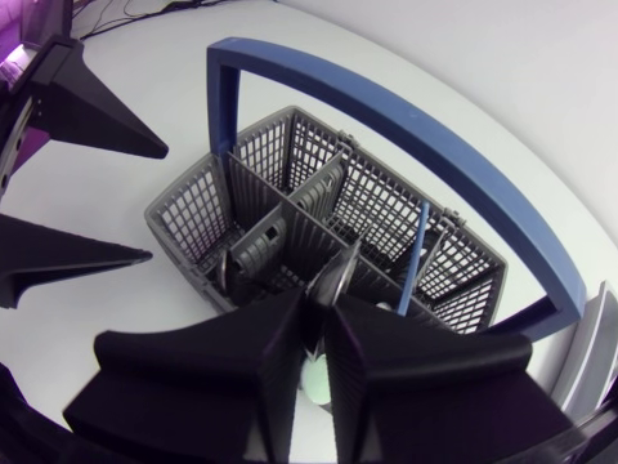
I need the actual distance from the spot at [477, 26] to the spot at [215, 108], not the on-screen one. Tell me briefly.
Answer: I get 53.2 centimeters.
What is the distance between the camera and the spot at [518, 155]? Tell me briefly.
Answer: The camera is 43.4 centimeters from the spot at [518, 155].
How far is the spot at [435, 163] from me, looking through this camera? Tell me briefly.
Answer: I'd estimate 8.6 centimeters.
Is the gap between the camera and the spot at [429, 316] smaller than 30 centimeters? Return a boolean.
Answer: True
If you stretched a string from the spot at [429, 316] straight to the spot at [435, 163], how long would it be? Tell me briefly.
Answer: Roughly 12.1 centimeters.
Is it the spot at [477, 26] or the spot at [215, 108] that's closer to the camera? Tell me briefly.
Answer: The spot at [215, 108] is the nearer one.
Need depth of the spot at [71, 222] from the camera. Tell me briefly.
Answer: I'd say 27.5 centimeters.
